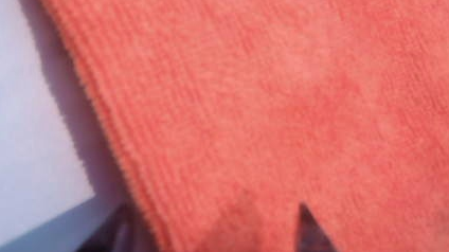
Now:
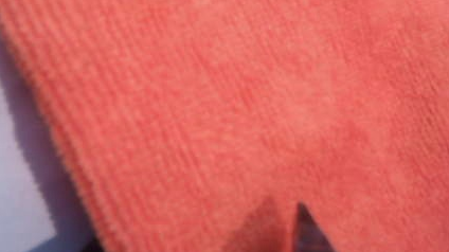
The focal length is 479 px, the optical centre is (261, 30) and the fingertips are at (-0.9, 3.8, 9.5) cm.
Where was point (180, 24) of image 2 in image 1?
out of view
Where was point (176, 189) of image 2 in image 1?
[182, 119]
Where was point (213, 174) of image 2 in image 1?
[215, 109]
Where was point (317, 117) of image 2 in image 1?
[312, 66]
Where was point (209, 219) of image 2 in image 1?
[211, 148]
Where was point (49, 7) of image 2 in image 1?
out of view
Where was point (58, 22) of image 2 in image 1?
out of view
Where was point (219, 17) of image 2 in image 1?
out of view
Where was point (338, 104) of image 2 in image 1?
[332, 56]
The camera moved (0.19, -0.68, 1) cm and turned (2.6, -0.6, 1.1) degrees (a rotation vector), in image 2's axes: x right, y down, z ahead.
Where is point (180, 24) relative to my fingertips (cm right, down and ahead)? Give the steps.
Match in image 1: out of view, so can't triangulate
Depth by eye ≈ 10.7 cm
Right of the camera = (x − centre x) × depth / focal length = (180 − 261) × 10.7 / 479 = -1.8 cm
Down from the camera = (y − centre y) × depth / focal length = (24 − 30) × 10.7 / 479 = -0.1 cm
Offset = (right, down, depth) − fingertips = (-1.8, -0.1, 10.7) − (-0.9, 3.8, 9.5) = (-0.9, -3.9, 1.2) cm
Would closing now pinch that exact spot? no
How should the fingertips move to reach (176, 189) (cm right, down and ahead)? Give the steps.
Match in image 1: (182, 119)
Lens distortion: small
Without the rotation = (182, 119) rotated by (-2.6, 0.6, -1.1) degrees = (188, 143)
Shift in y = 143 − 189 = -46 px
Pixels from centre = 143 − 30 = 113 px
Depth = (focal length × move down − pixels from centre × move ahead) / shift = (479 × (-0.68) − 113 × 1) / (-46) = (-325.72 − 113) / (-46) = -438.72 / (-46) = 9.5 cm
Right of the camera = (x − centre x) × depth / focal length = (176 − 261) × 9.5 / 479 = -1.7 cm
Down from the camera = (y − centre y) × depth / focal length = (189 − 30) × 9.5 / 479 = 3.2 cm
Offset = (right, down, depth) − fingertips = (-1.7, 3.2, 9.5) − (-0.9, 3.8, 9.5) = (-0.8, -0.6, 0.0) cm
Would closing now pinch that exact spot? yes
